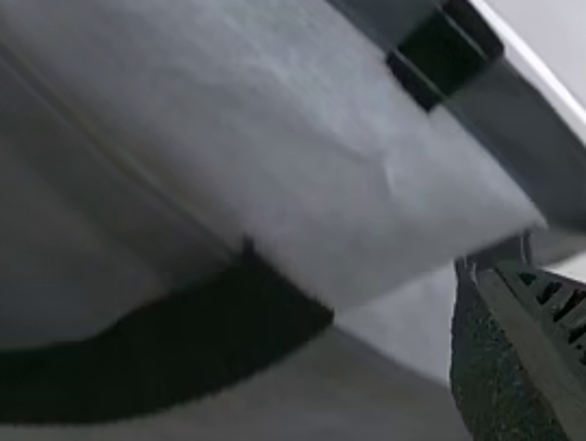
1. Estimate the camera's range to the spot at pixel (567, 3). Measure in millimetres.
450 millimetres.
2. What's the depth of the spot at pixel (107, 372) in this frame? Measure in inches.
8.9 inches.
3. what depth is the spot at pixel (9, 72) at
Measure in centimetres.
17.9 centimetres.
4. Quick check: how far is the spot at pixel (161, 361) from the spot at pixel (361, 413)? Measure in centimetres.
5.8 centimetres.
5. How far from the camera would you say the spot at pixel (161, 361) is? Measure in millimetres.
211 millimetres.
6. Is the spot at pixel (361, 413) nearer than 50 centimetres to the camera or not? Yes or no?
Yes.
